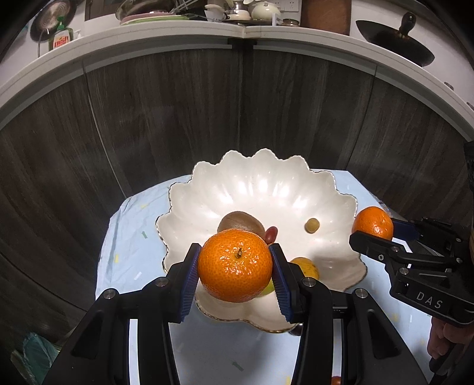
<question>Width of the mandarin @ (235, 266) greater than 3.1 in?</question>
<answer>No</answer>
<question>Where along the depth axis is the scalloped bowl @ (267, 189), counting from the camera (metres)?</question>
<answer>0.322 m</answer>
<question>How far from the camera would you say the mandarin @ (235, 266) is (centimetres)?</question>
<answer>8.9 cm</answer>
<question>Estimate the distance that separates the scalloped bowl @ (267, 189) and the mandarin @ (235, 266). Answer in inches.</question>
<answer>9.7 in</answer>
